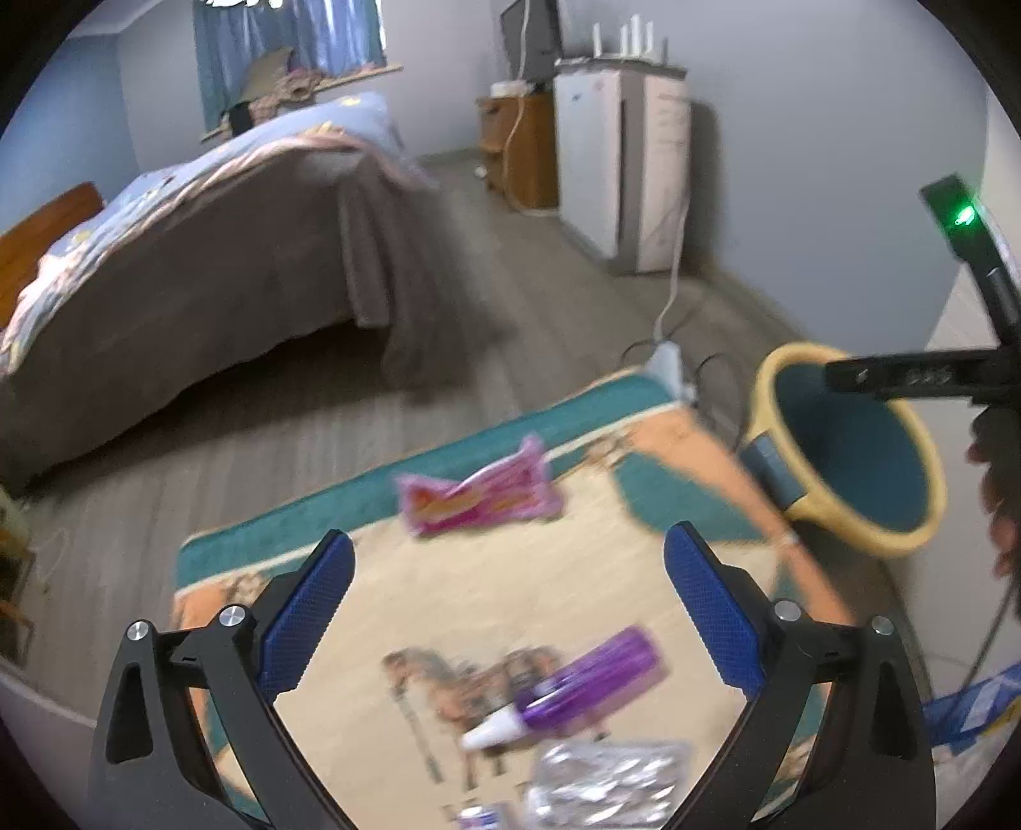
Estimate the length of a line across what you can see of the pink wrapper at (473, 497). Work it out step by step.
True size ≈ 11.0 cm
Endpoints: (402, 519), (550, 474)
Size in the image = √((550 - 402)² + (519 - 474)²) = 155 px
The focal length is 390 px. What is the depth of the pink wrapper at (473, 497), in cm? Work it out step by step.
Distance from the camera = focal length × true size / size in the image = 390 × 11.0 / 155 = 27.7 cm
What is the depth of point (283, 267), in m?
0.56
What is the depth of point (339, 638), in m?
0.23
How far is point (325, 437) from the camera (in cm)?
67.4
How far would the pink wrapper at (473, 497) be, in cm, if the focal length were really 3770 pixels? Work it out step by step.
Distance from the camera = focal length × true size / size in the image = 3770 × 11.0 / 155 = 267.5 cm
